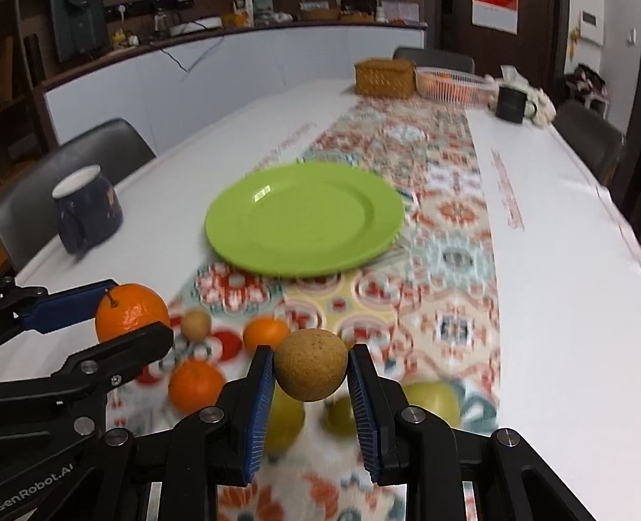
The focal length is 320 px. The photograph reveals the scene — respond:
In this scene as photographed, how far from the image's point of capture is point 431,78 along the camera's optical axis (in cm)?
79.0

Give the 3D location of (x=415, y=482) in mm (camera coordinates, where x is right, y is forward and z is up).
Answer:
(20, 53, -45)

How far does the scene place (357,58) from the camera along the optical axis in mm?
1684

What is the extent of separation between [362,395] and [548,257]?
0.342 metres

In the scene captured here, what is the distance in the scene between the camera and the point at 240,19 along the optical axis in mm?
1417

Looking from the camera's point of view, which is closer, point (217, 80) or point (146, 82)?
point (146, 82)

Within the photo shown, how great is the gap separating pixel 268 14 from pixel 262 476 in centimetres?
241.3

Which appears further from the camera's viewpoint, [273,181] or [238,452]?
[273,181]

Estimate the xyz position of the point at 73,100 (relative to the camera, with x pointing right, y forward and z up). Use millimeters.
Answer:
(-765, 696, 507)

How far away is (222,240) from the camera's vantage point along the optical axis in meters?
0.319

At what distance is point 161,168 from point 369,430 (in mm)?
583

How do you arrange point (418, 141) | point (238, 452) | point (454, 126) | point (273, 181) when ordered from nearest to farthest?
1. point (238, 452)
2. point (273, 181)
3. point (418, 141)
4. point (454, 126)

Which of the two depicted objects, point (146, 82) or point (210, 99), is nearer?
point (146, 82)

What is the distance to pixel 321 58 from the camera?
174.6cm

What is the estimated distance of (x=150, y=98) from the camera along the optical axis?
99.5 centimetres

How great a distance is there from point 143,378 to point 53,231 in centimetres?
39.2

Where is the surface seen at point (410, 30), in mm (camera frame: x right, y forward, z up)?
(529, 1466, 1327)

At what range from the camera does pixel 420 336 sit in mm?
243

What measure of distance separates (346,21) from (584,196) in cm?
177.9

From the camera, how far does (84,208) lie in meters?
0.317

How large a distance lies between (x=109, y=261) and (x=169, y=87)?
3.502ft

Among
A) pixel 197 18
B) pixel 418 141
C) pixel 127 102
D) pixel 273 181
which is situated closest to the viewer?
pixel 273 181

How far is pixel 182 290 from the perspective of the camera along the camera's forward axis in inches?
11.41
